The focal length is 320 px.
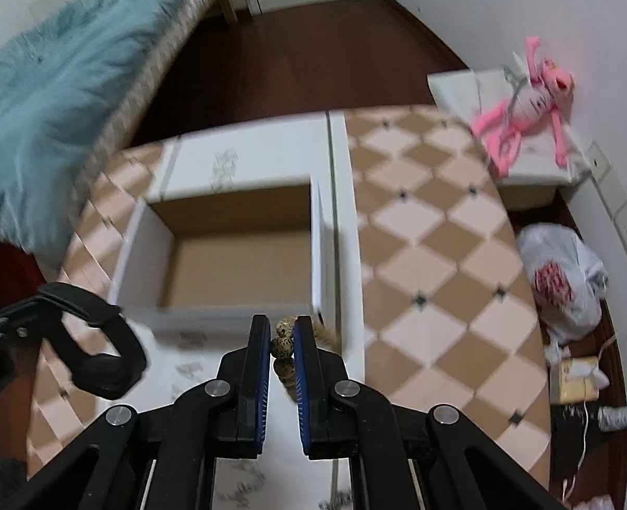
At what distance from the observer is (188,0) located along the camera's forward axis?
0.962 m

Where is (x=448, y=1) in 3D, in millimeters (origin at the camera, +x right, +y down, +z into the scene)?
(616, -1061, 970)

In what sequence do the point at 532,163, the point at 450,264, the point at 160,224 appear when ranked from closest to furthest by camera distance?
the point at 450,264 → the point at 160,224 → the point at 532,163

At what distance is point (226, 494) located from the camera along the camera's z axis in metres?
0.215

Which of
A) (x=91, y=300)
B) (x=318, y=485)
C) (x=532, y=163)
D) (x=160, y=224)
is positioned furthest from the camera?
(x=532, y=163)

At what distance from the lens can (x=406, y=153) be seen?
0.371 m

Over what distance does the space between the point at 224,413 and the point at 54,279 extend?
550 millimetres

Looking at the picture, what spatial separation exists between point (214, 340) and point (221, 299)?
0.042 metres

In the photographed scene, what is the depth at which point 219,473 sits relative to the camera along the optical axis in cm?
22.6

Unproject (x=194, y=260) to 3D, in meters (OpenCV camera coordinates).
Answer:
(-0.128, 0.006, 0.333)

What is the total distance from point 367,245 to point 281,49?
5.161ft

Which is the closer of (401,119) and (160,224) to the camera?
(160,224)

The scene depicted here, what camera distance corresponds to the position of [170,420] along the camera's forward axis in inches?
2.46

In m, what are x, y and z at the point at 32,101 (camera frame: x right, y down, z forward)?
(-0.513, -0.285, 0.372)

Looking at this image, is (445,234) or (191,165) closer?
(445,234)

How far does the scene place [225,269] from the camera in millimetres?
324

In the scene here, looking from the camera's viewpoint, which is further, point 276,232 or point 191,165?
point 191,165

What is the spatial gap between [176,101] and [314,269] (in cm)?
149.0

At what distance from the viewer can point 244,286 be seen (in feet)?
1.022

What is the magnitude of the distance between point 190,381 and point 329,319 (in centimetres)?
14.2

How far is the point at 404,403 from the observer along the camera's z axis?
0.242 meters

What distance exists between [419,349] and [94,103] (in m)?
0.660

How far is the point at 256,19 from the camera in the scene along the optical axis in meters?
1.780
